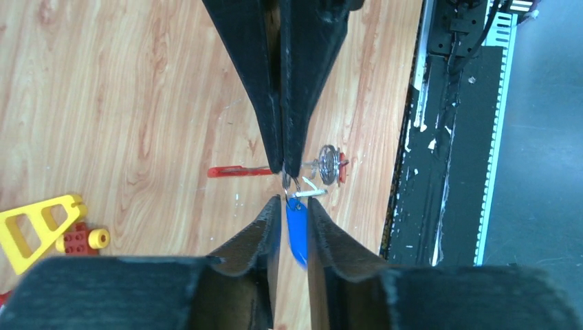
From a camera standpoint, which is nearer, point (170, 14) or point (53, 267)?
point (53, 267)

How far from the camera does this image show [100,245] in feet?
1.350

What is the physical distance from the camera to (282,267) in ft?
1.381

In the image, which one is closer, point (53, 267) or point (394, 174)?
point (53, 267)

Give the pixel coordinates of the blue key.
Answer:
(296, 234)

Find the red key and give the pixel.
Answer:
(237, 171)

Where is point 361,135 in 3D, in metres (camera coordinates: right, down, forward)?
(0.091, -0.045, 0.422)

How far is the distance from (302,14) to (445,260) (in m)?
0.417

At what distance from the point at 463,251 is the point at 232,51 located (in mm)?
427

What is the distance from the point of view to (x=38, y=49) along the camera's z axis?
17.56 inches

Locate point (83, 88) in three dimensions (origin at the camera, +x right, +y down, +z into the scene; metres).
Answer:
(-0.320, -0.119, 0.441)

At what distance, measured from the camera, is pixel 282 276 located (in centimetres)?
42.1

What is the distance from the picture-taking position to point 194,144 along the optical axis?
1.416 feet

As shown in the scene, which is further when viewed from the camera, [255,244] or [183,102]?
[183,102]

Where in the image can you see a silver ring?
(328, 164)

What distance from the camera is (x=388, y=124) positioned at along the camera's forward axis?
1.382 feet

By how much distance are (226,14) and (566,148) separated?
50.7cm

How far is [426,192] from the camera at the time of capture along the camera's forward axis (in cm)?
41.5

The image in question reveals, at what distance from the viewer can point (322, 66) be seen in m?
0.101

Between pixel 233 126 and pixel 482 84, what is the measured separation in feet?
1.171
